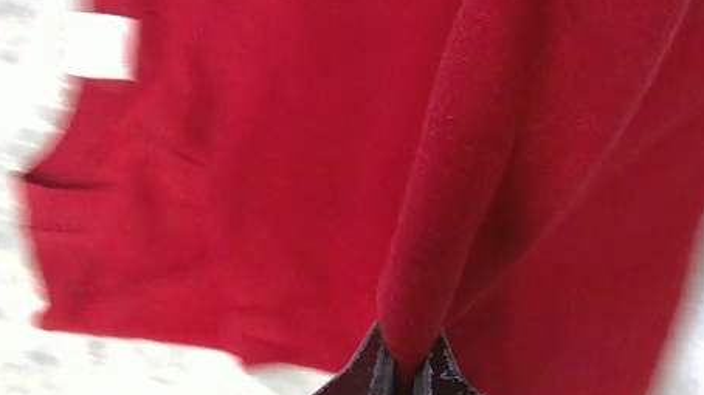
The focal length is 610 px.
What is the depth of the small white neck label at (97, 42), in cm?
27.1
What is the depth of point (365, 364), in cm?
11.4
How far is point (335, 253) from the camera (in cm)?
24.5
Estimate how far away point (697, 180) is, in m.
0.214
